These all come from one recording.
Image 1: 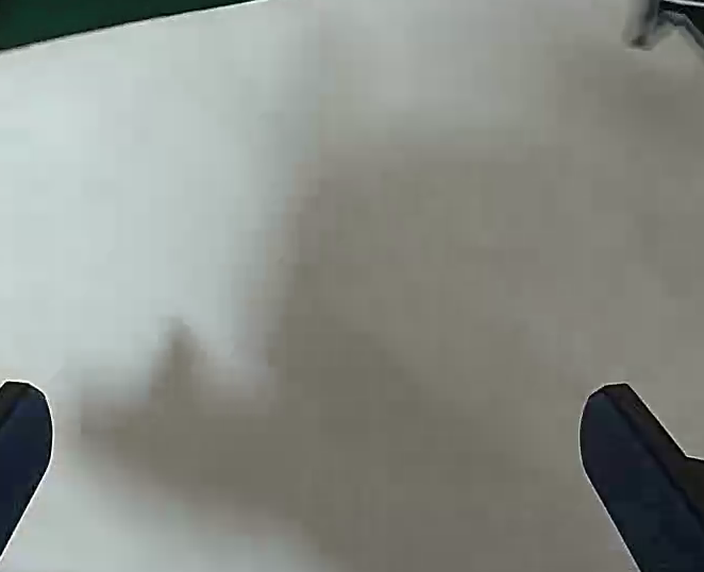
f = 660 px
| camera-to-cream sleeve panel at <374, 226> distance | 16.2 centimeters |
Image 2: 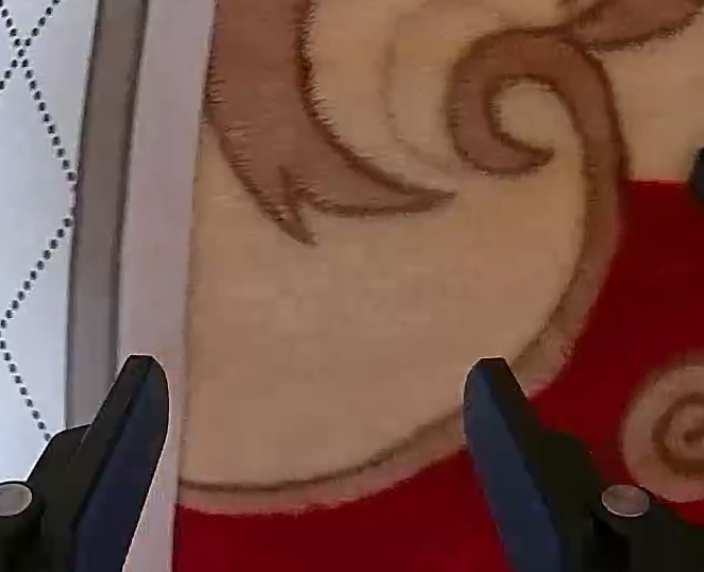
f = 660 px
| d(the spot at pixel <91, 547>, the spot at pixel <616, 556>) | 6.4 centimeters |
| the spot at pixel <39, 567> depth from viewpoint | 6.7 centimeters |
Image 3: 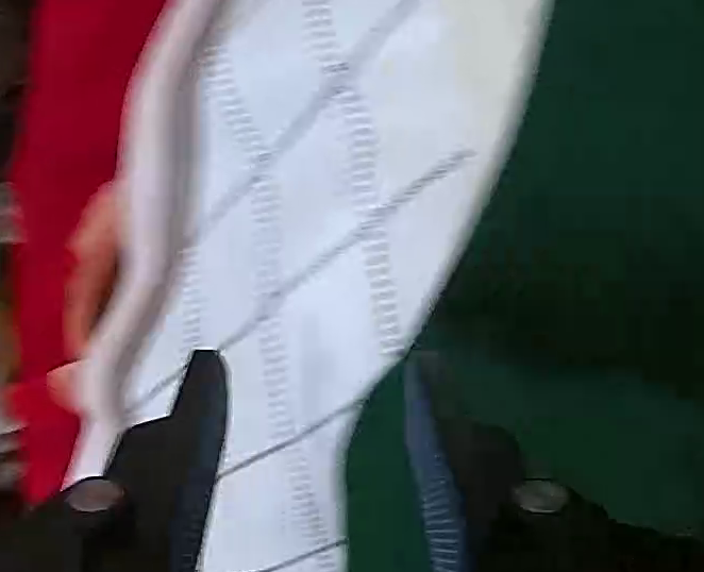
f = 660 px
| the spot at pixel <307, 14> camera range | 24.9 centimeters |
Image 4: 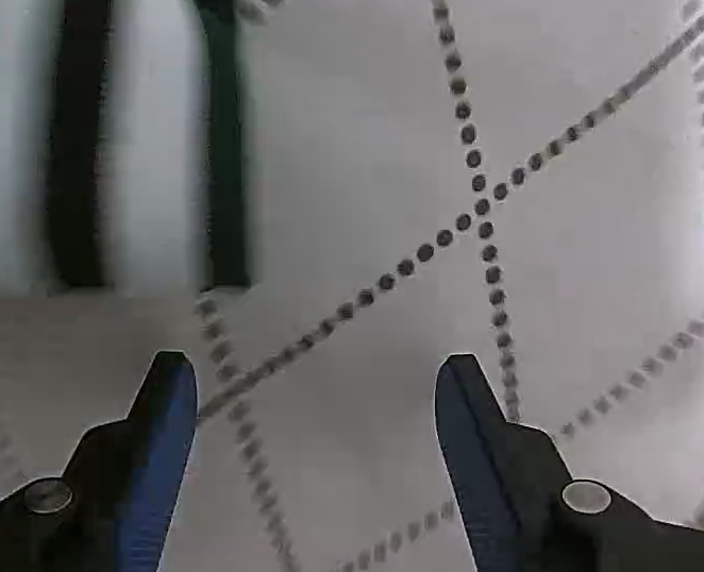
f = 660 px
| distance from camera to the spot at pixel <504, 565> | 7.9 centimeters |
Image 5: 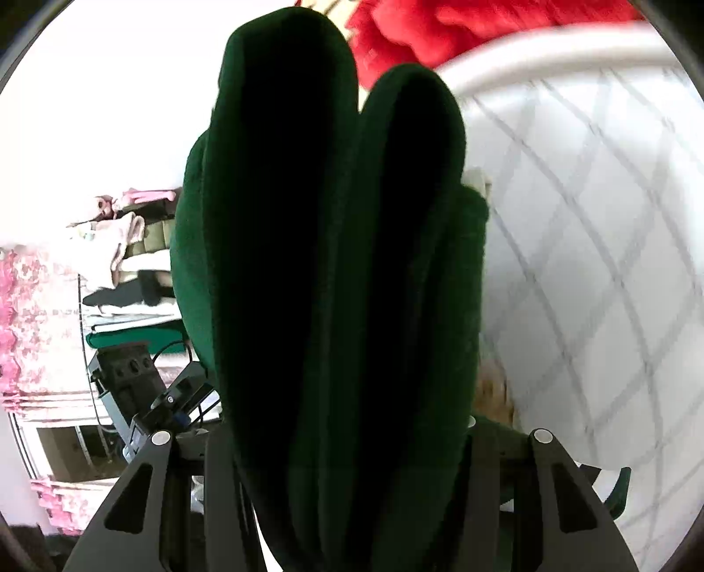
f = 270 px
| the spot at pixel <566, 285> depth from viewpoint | 16.5 centimeters |
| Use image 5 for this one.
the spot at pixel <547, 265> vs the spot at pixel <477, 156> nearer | The spot at pixel <547, 265> |
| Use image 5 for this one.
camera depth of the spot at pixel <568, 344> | 15.9 centimeters |
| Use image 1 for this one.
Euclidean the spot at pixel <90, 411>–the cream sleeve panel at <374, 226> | 8.7 centimeters |
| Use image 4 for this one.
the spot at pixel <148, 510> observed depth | 8.7 centimeters |
